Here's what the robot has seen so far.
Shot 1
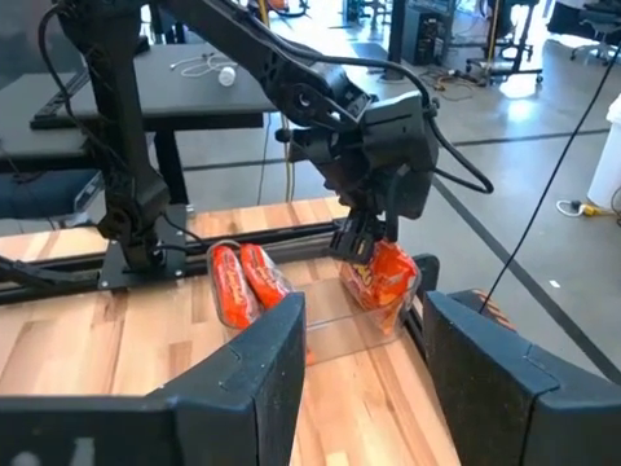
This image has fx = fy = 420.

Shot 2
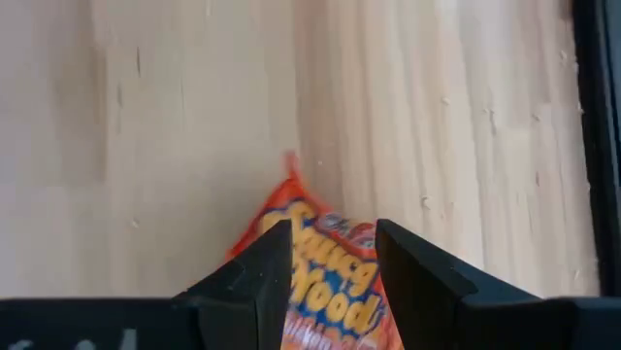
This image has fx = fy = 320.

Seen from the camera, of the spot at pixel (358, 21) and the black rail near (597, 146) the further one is the black rail near (597, 146).
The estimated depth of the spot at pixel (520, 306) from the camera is 4.4 cm.
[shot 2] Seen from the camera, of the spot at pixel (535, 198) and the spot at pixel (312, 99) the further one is the spot at pixel (535, 198).
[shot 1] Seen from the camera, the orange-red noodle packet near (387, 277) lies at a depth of 54.4 cm.
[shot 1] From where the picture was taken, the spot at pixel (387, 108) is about 41.9 cm away.
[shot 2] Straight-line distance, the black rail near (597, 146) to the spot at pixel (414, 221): 21.0 cm.
